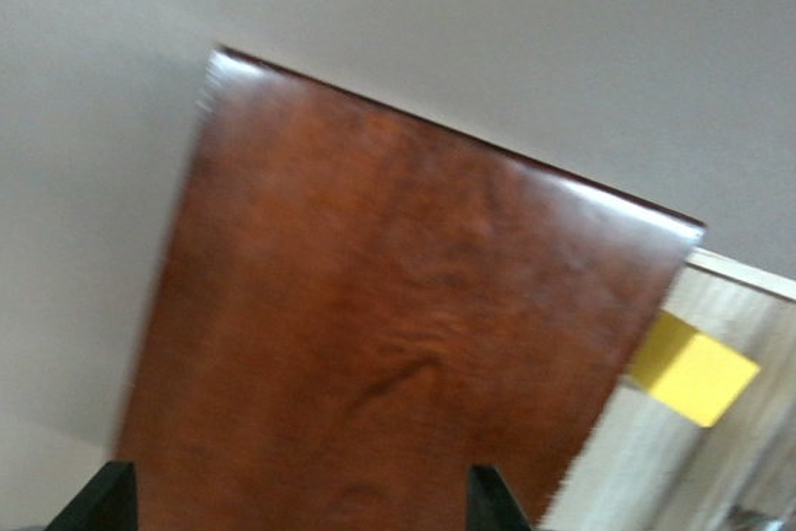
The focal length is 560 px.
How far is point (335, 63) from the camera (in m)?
0.472
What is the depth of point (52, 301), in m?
0.547
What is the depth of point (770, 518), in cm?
35.9
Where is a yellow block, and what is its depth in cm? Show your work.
Location: (690, 372)
Endpoints: (670, 408), (712, 337)
Apparent size = sqrt((712 - 670)**2 + (408 - 337)**2) = 82 px
Real size ~ 5.1 cm
Depth = focal length * real size / apparent size = 560 * 5.1 / 82 = 34.8 cm
